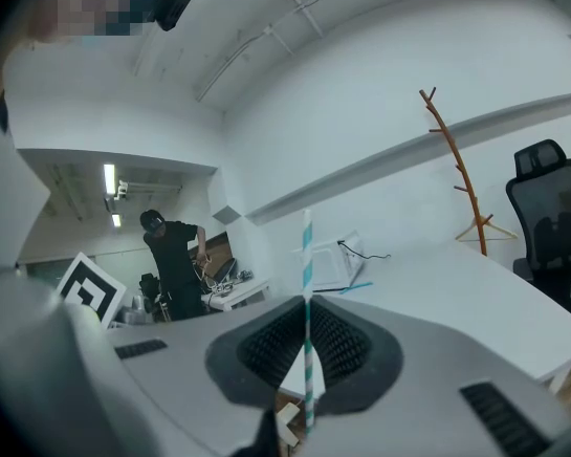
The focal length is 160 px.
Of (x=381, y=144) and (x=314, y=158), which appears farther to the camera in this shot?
(x=314, y=158)

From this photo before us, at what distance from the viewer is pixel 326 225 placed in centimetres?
136.4

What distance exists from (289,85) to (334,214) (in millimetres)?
1413

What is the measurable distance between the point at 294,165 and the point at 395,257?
3.594 feet

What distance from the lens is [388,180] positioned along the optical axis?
3.291ft

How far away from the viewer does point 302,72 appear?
1167mm

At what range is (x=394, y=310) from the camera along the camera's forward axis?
1.336ft

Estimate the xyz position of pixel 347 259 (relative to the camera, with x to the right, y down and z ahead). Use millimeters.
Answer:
(312, 162, 761)

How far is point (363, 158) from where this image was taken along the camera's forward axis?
980 millimetres

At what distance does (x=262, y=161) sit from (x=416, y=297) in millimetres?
1636

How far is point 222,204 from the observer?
68.78 inches

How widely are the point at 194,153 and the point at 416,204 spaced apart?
7.186 ft

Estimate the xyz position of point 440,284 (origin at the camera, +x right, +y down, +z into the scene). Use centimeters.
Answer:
(54.2, 21.5, 39.4)

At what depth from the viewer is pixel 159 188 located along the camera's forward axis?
288.5 centimetres

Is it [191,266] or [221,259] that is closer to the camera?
[191,266]

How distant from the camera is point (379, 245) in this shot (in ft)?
3.582

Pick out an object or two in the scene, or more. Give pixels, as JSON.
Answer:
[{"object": "teal-and-white striped straw", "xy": [307, 307]}]

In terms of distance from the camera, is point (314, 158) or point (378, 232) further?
point (314, 158)
